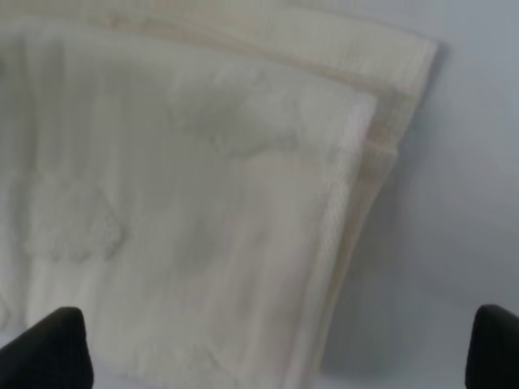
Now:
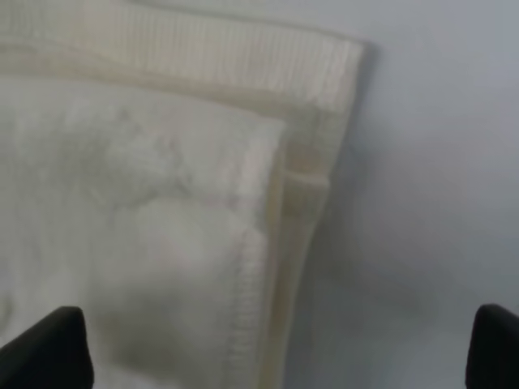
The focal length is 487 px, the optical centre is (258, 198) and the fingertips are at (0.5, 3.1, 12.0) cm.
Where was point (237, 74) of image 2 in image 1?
[338, 59]
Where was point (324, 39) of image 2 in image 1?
[409, 37]
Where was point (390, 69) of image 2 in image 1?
[457, 64]
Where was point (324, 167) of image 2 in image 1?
[394, 140]
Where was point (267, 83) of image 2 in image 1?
[360, 67]
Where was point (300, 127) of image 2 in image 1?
[382, 105]
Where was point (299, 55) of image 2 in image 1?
[388, 48]
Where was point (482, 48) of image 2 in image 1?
out of view
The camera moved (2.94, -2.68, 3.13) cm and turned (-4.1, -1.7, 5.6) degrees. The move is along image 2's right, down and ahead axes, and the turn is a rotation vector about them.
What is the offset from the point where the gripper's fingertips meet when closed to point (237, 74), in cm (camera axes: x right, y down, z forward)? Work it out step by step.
In image 1: (338, 59)
Lens distortion: small
Corrected for the turn = (338, 59) rotated by (4.1, 1.7, -5.6) degrees = (339, 12)
Disparity in x = 339 - 237 = 102 px
Pixels from centre = 339 - 258 = 81 px
Depth = (focal length × move right - pixels from centre × move ahead) / disparity = (487 × 2.94 - 81 × 3.13) / 102 = (1431.78 - 253.53) / 102 = 1178.25 / 102 = 11.6 cm
Right of the camera = (x - centre x) × depth / focal length = (237 - 258) × 11.6 / 487 = -0.5 cm
Down from the camera = (y - centre y) × depth / focal length = (74 - 198) × 11.6 / 487 = -3.0 cm
Offset = (right, down, depth) - fingertips = (-0.5, -3.0, 11.6) - (0.5, 3.1, 12.0) = (-1.0, -6.1, -0.4) cm
Between the fingers? no
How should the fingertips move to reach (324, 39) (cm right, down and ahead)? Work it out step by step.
In image 1: (409, 37)
Lens distortion: small
Corrected for the turn = (409, 37) rotated by (4.1, 1.7, -5.6) degrees = (411, -20)
Disparity in x = 411 - 324 = 87 px
Pixels from centre = 411 - 258 = 153 px
Depth = (focal length × move right - pixels from centre × move ahead) / disparity = (487 × 2.94 - 153 × 3.13) / 87 = (1431.78 - 478.89) / 87 = 952.89 / 87 = 11.0 cm
Right of the camera = (x - centre x) × depth / focal length = (324 - 258) × 11.0 / 487 = 1.5 cm
Down from the camera = (y - centre y) × depth / focal length = (39 - 198) × 11.0 / 487 = -3.6 cm
Offset = (right, down, depth) - fingertips = (1.5, -3.6, 11.0) - (0.5, 3.1, 12.0) = (1.0, -6.7, -1.0) cm
Between the fingers? no
